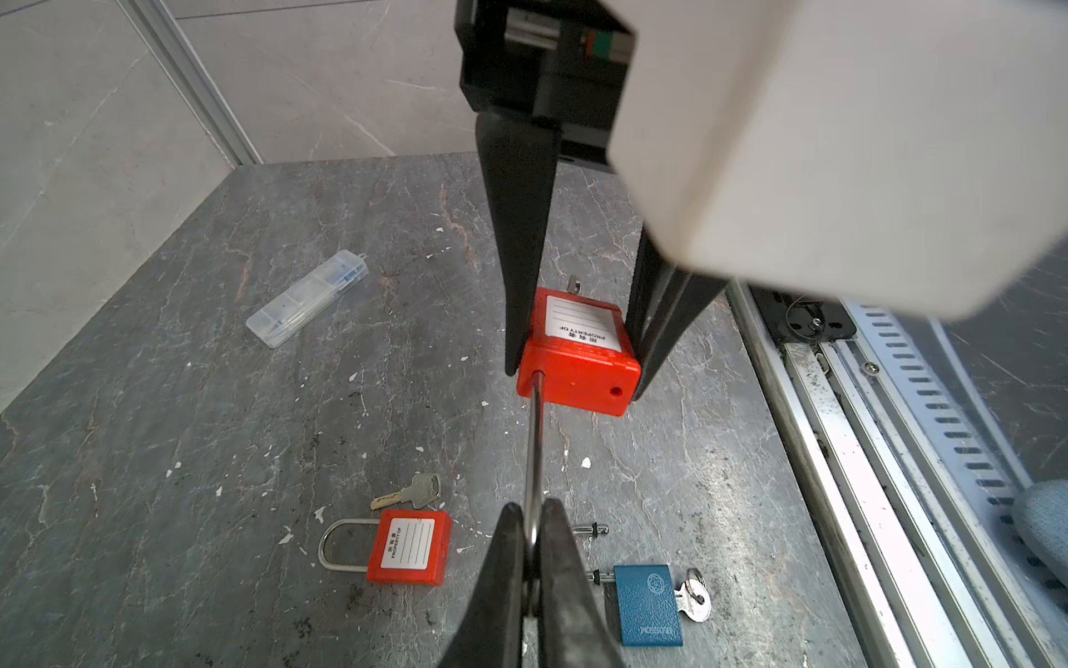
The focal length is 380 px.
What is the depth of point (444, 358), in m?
0.36
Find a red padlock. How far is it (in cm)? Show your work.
Location: (576, 349)
Opposite edges: (527, 340), (639, 365)
Apparent size = √((639 − 527)² + (365 − 340)²) = 115 px
Real size ≈ 3.7 cm
Distance = focal length × real size / apparent size = 380 × 3.7 / 115 = 12.2 cm
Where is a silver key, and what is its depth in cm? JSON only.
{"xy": [420, 492], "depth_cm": 28.1}
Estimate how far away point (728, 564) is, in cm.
24.2
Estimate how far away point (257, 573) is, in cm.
25.8
